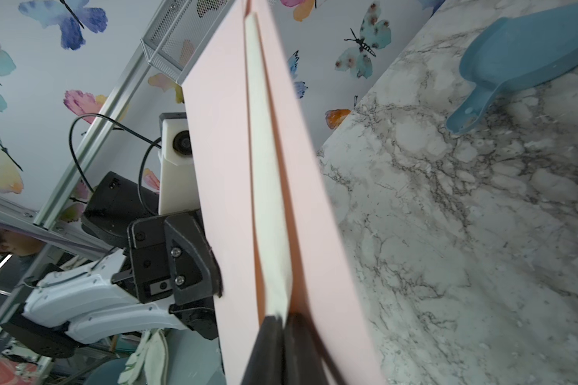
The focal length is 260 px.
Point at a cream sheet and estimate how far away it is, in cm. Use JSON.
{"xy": [264, 195], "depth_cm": 8.9}
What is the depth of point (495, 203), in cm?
27.2
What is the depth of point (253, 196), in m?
0.095
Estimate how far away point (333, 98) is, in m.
0.636
